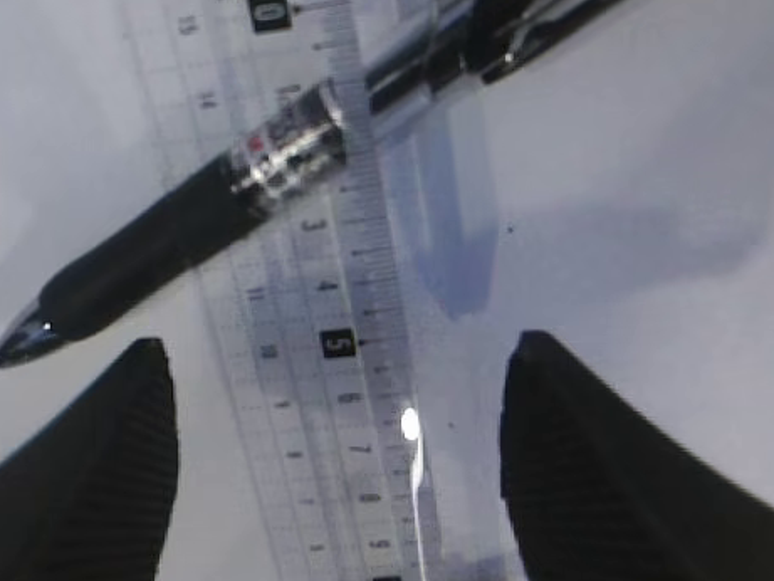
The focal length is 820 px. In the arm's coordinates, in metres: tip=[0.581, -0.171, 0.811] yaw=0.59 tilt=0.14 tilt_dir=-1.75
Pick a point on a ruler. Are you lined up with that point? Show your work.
Ruler: at (306, 311)
Going straight down, the gripper lands at: (334, 347)
Gap right in the picture ≈ -0.005 m
Gap up in the picture ≈ 0.006 m
Picture right, in the arm's axes = (cos(yaw), sin(yaw)) = (cos(0.59), sin(0.59)) = (0.831, 0.556)
Picture up, in the arm's axes = (-sin(yaw), cos(yaw)) = (-0.556, 0.831)
Move = gap right × picture right + gap up × picture up = -0.005 × (0.831, 0.556) + 0.006 × (-0.556, 0.831) = (-0.007, 0.002) m
New position = tip + move = (0.581, -0.171) + (-0.007, 0.002) = (0.574, -0.169) m
Distance to move = √((-0.007)² + 0.002²) = 0.007 m
Lined up (within 0.02 m)? 0.007 < 0.02, so yes
